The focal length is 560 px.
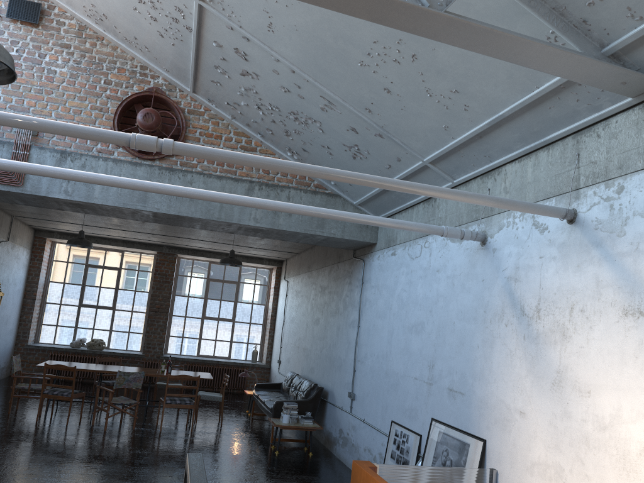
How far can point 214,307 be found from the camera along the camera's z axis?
55.2 feet

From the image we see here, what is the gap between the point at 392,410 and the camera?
7161 mm

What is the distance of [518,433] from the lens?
15.0 ft

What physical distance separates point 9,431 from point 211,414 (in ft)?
13.6

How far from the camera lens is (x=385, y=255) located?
8171mm

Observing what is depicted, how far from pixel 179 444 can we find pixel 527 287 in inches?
253

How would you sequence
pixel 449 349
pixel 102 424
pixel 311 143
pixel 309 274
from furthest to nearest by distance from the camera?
pixel 309 274
pixel 102 424
pixel 311 143
pixel 449 349

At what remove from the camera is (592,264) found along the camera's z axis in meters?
4.02

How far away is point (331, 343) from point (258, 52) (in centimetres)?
591

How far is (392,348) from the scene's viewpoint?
293 inches

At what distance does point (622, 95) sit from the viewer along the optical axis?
3752 millimetres

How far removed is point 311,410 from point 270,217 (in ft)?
12.3

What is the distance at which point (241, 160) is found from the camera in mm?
3669

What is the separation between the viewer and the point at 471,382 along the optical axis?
5.40 m

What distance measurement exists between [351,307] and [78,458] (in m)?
4.62

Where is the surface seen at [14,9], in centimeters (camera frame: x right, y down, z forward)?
(-426, -322, 772)

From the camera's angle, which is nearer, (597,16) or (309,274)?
(597,16)

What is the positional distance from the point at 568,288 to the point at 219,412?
8621 millimetres

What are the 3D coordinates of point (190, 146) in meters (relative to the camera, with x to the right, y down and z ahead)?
(-0.85, -0.61, 3.60)

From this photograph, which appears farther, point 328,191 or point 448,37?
point 328,191

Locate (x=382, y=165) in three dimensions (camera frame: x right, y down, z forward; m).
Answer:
(0.75, -0.94, 6.86)

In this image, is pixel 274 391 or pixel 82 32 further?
pixel 274 391

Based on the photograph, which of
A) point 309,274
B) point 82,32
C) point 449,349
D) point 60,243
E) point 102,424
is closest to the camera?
point 449,349
